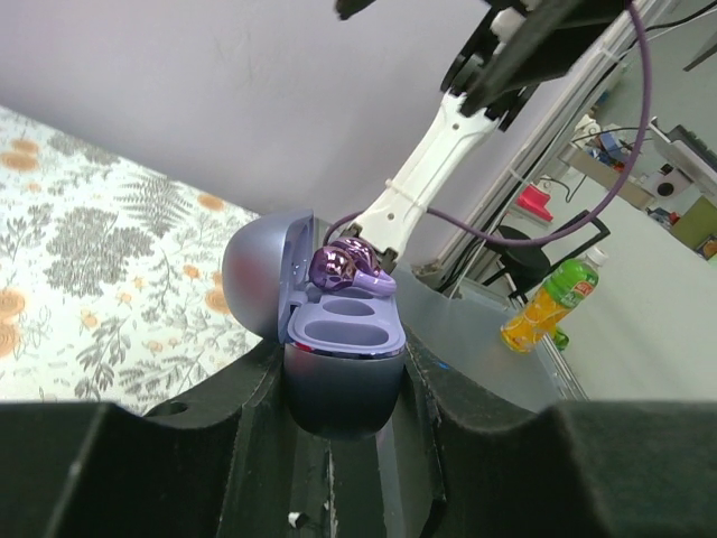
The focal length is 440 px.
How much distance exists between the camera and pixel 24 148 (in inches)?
21.75

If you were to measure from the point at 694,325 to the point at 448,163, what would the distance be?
213.2 centimetres

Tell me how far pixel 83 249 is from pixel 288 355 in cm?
47.0

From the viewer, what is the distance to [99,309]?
42.4 cm

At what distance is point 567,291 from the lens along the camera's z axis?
2.316 ft

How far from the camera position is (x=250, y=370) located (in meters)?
0.096

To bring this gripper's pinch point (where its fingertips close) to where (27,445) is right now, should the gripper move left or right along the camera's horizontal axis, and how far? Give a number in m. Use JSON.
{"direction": "left", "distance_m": 0.022}

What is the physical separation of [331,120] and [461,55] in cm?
25.9

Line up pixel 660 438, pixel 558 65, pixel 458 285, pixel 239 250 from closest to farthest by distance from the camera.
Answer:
1. pixel 660 438
2. pixel 239 250
3. pixel 558 65
4. pixel 458 285

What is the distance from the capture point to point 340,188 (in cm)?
75.1

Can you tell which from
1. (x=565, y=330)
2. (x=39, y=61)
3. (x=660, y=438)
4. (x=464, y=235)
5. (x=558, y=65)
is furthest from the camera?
(x=565, y=330)

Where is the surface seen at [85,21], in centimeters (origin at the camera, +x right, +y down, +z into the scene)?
(-35.4, -33.7, 58.2)

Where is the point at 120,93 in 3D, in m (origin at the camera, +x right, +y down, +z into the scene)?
(-0.335, -0.262, 0.635)

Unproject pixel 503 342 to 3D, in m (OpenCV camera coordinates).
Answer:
(0.275, 0.124, 0.785)

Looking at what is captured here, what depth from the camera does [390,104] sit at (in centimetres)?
67.2

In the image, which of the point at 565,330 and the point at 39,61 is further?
the point at 565,330

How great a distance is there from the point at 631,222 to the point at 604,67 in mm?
2218

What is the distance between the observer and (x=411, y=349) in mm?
111

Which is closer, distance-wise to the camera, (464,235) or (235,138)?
(235,138)

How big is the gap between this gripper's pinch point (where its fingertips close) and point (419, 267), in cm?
70.6

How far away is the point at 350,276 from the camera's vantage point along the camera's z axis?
127 mm

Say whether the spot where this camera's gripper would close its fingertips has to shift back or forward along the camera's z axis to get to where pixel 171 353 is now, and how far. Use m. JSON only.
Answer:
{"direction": "forward", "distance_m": 0.278}

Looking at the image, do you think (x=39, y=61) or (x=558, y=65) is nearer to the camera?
(x=558, y=65)

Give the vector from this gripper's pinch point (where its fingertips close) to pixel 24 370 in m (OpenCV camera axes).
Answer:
(-0.258, 0.059, 0.196)

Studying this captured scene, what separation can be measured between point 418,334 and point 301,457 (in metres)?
0.309

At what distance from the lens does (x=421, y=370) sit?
0.096 metres

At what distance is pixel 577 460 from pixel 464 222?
0.795m
